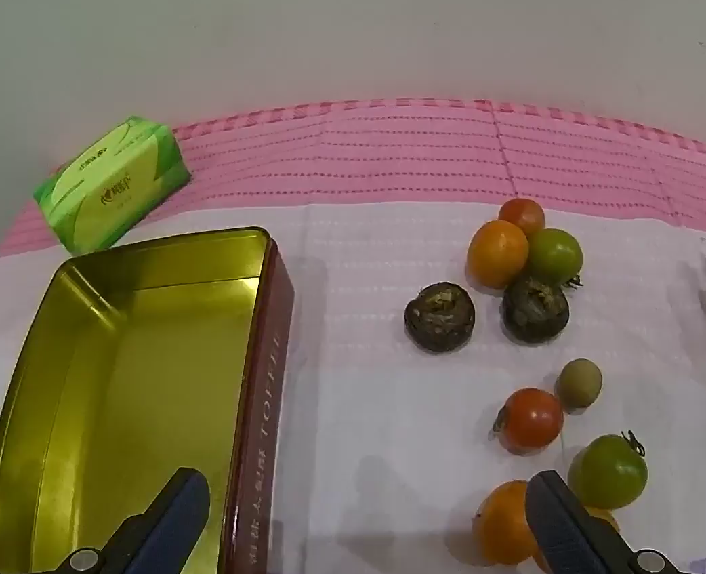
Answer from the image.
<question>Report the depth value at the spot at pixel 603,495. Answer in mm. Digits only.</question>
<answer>147</answer>
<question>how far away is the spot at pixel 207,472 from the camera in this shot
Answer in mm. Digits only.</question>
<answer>200</answer>
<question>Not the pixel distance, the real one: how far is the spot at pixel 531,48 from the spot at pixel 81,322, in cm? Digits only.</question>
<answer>45.0</answer>
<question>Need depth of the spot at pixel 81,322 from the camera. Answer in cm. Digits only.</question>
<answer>27.2</answer>
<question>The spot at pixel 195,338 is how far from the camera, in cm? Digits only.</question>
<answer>25.3</answer>
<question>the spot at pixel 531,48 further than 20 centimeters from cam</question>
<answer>yes</answer>
